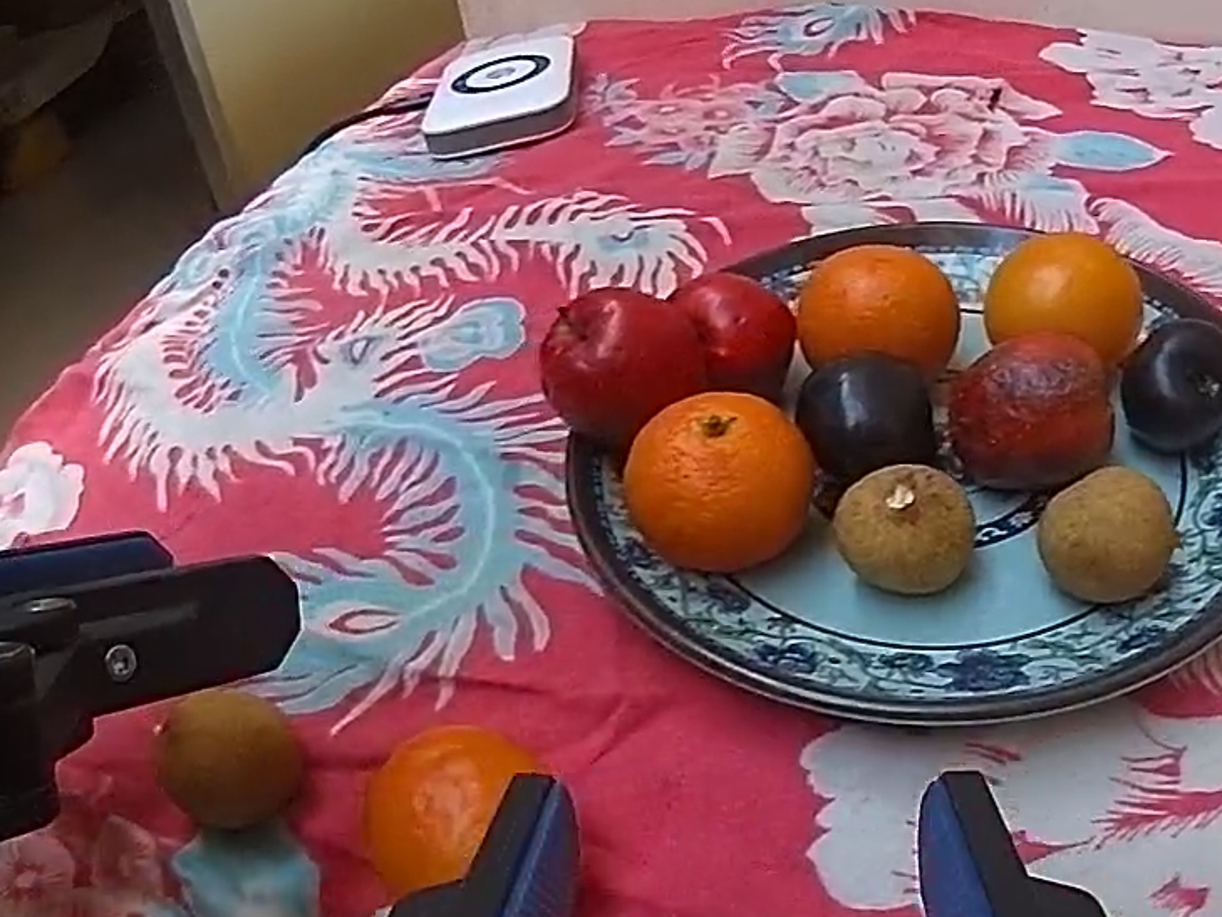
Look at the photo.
If I put my fingers on the left side of the orange located at 718,478, from the camera's view, are they between the orange located at 718,478 and the brown fruit located at 1035,411?
1: no
2: yes
1
Suppose a camera move to centre the blue patterned plate located at 988,652 is too large. Which side of centre will the blue patterned plate located at 988,652 end up on, left or right?
1: left
2: right
1
Drawing a vertical divider line midway between the orange located at 718,478 and the brown fruit located at 1035,411, which side of it is the orange located at 718,478 on, right or left?
1: right
2: left
2
